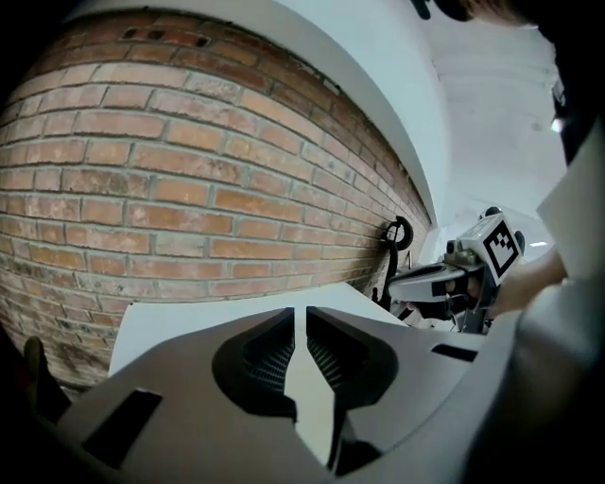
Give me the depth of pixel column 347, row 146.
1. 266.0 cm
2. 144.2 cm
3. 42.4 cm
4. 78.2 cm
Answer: 3
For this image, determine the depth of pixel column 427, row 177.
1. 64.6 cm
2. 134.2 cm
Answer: 1
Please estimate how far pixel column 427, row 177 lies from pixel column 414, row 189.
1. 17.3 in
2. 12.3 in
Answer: 2
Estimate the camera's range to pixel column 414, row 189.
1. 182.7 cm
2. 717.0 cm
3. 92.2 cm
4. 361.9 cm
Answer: 3
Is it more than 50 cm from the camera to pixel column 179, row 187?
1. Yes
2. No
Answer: 2
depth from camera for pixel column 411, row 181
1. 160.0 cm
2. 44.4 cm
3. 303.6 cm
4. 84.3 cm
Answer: 4
